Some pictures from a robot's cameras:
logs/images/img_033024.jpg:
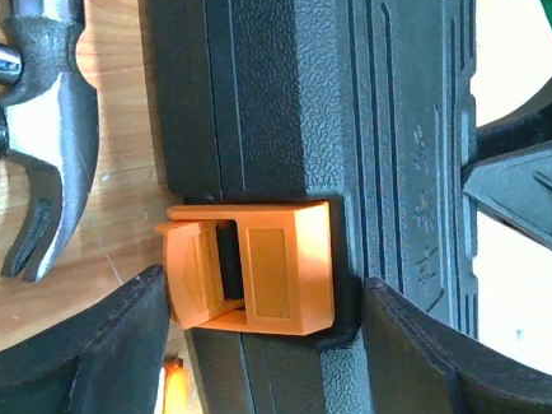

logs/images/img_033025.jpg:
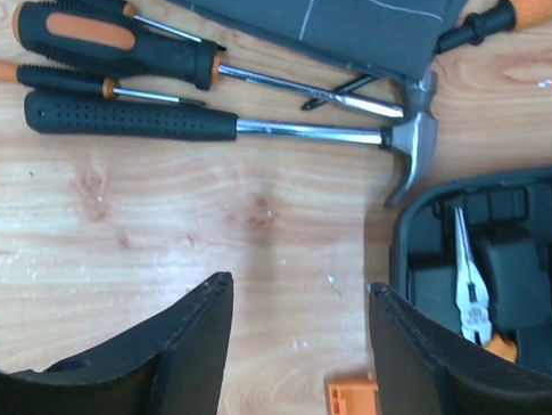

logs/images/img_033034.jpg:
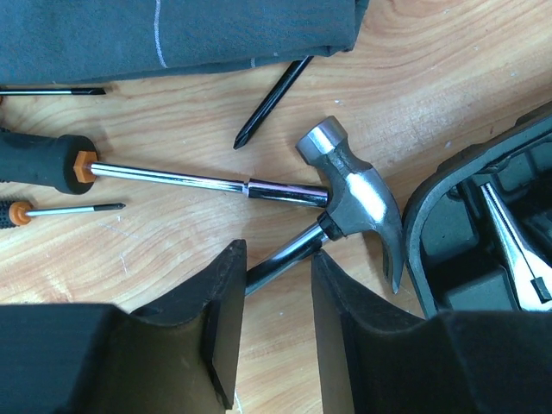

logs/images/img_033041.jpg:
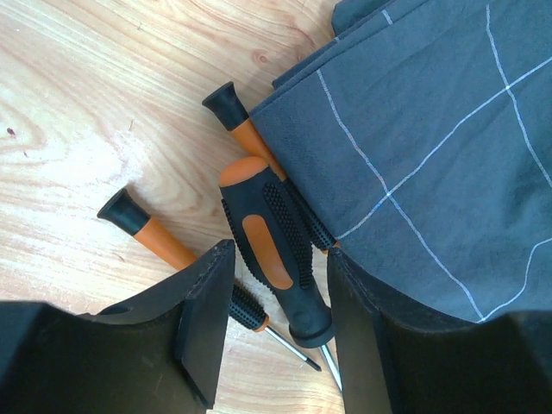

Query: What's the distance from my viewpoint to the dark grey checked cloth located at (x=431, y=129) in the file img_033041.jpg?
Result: 6.4 in
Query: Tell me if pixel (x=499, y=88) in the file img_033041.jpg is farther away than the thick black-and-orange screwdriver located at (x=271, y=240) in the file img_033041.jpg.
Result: yes
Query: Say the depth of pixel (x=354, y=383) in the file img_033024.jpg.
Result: 5.8 in
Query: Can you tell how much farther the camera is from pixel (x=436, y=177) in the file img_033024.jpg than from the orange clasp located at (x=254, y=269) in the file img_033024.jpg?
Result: 2.2 in
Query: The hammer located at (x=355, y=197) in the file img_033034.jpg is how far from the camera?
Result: 5.1 in
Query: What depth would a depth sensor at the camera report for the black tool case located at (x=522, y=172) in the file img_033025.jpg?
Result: 8.6 in
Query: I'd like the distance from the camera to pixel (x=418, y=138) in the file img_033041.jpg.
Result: 6.3 in
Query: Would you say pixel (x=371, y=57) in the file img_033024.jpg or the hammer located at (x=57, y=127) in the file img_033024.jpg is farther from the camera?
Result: pixel (x=371, y=57) in the file img_033024.jpg
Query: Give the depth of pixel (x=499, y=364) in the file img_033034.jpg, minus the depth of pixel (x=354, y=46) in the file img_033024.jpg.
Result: -4.1 in
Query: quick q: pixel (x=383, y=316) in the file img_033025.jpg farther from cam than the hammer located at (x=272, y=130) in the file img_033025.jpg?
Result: no
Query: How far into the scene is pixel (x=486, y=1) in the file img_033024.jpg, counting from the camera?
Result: 14.4 in
